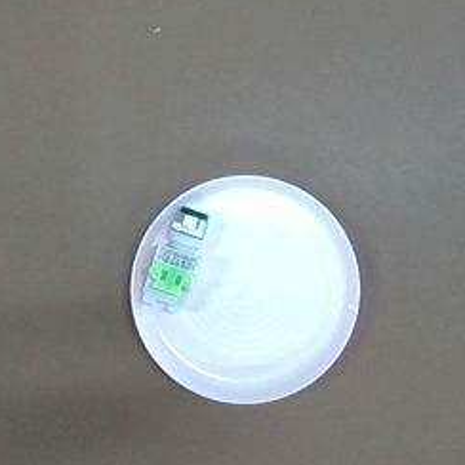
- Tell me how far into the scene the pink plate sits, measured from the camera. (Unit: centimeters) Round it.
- 61 centimeters.
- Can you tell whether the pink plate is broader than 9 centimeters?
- Yes.
